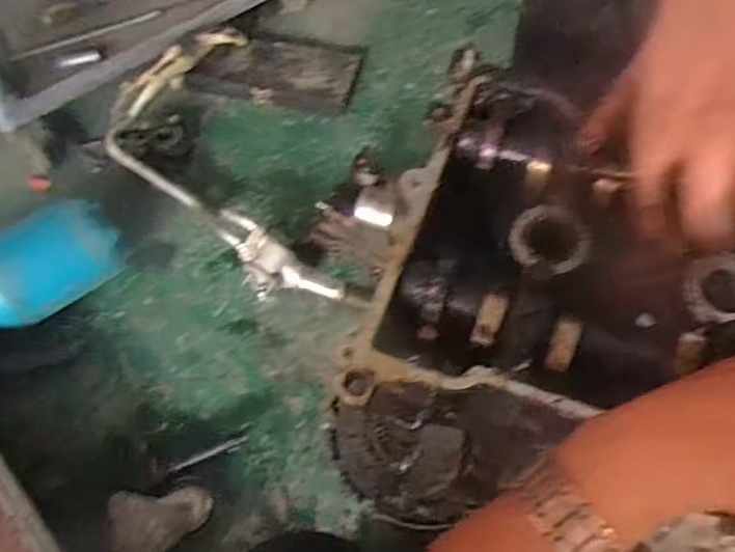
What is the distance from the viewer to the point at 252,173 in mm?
1053

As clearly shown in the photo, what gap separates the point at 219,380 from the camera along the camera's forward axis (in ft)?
2.809

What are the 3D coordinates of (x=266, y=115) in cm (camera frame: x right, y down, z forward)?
(-19.1, -30.2, 112.2)

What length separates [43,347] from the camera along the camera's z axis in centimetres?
84.7

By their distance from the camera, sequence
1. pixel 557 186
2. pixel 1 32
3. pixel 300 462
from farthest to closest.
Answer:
pixel 1 32
pixel 300 462
pixel 557 186

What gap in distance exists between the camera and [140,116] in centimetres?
102.2

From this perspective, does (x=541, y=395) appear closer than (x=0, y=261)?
Yes

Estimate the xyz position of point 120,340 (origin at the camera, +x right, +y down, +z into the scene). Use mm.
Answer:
(-361, 95, 872)

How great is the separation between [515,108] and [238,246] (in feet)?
1.990

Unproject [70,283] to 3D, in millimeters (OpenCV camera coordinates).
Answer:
(-431, 11, 864)

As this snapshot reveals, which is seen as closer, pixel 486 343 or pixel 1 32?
pixel 486 343

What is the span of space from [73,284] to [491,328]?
760 mm

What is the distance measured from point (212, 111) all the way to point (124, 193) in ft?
0.877

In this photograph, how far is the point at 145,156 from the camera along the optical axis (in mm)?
996

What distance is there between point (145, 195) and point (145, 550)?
52.2cm

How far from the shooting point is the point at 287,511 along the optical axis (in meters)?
0.743

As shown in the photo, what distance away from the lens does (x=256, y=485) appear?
2.501 ft

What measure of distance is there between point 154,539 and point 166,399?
186 mm

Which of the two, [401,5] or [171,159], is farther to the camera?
[401,5]

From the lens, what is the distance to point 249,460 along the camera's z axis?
0.778 m

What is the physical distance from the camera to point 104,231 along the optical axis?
0.910 metres

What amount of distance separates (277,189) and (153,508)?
551mm

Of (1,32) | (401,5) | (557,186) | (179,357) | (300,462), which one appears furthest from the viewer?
(401,5)
